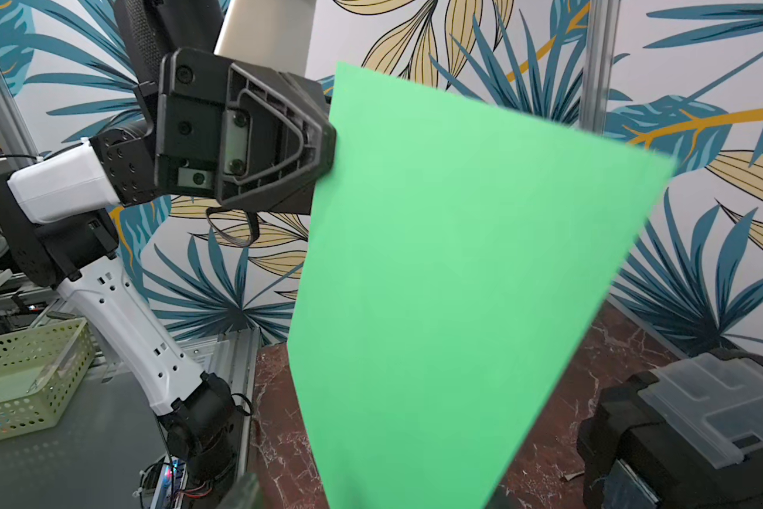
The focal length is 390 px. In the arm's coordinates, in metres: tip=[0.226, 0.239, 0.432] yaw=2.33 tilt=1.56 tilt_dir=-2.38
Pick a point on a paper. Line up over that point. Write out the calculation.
Paper: at (479, 211)
Where the gripper would land: (364, 503)
Error right in the image ≈ 0.027 m
Error up in the image ≈ 0.004 m
Image right, in the arm's axes = (cos(yaw), sin(yaw)) = (cos(2.33), sin(2.33)) = (-0.688, 0.725)
Image up, in the arm's axes = (-sin(yaw), cos(yaw)) = (-0.725, -0.688)
Move = error right × image right + error up × image up = 0.027 × (-0.688, 0.725) + 0.004 × (-0.725, -0.688) = (-0.021, 0.017) m
New position = tip + move = (0.226, 0.239) + (-0.021, 0.017) = (0.205, 0.256) m
Distance to move = √((-0.021)² + 0.017²) = 0.027 m
Lined up already (within 0.02 m)? 0.027 ≥ 0.02, so no
